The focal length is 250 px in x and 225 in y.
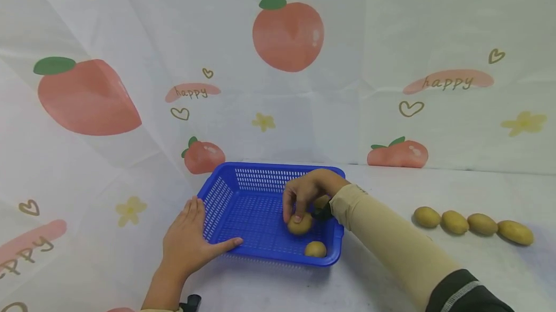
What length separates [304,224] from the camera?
54.7 cm

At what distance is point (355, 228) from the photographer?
0.45 metres

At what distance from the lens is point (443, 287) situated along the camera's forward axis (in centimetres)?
30.2

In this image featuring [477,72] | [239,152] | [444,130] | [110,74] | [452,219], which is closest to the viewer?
[110,74]

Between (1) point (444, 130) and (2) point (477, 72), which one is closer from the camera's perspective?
(2) point (477, 72)

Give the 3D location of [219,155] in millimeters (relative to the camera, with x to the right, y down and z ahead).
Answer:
(-193, -3, 824)

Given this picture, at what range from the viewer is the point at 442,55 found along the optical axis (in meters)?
0.46

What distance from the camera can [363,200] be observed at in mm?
431

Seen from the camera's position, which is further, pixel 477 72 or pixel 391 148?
pixel 391 148

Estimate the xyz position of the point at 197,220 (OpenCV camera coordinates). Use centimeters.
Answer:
(-17.0, 15.1, 52.7)

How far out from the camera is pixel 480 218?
0.52 meters

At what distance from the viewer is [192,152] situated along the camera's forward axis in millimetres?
793

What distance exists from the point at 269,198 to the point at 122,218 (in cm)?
34.5

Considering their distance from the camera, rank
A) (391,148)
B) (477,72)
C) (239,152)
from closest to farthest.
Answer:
(477,72) < (391,148) < (239,152)

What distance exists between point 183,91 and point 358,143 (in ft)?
1.65

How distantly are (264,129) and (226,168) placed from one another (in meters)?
0.17

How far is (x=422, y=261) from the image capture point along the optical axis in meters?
0.35

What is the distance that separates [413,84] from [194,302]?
662 millimetres

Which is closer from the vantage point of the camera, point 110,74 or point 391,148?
point 110,74

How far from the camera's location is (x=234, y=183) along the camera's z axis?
27.94 inches

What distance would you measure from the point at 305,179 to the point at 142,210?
0.38m

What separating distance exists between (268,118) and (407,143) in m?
0.38

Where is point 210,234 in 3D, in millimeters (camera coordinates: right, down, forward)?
(-166, 213, 620)
